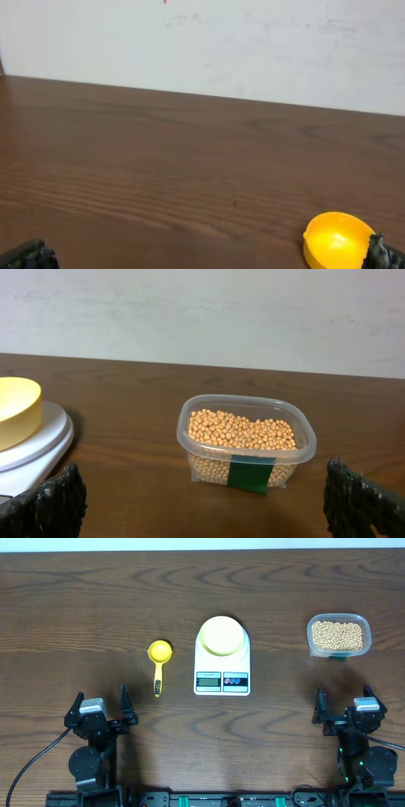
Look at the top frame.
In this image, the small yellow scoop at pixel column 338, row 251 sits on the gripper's right.
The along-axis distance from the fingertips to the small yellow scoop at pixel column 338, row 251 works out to 162 mm.
